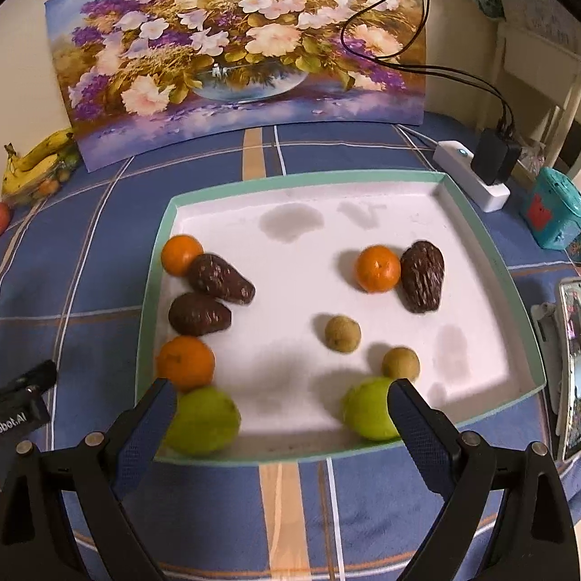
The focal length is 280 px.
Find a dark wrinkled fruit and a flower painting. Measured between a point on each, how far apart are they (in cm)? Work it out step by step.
Dark wrinkled fruit: pixel (210, 274), depth ~ 19.6 cm
Flower painting: pixel (192, 89), depth ~ 29.9 cm
Gap in the image plane ~ 30.4 cm
Depth gap = 29.9 - 19.6 = 10.3 cm
Distance = sqrt(gap in the image plane**2 + depth gap**2) = sqrt(30.4**2 + 10.3**2) = 32.1 cm
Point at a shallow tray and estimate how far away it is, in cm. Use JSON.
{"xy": [295, 234], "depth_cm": 24.0}
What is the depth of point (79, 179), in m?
0.358
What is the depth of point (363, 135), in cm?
33.4
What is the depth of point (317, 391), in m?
0.177
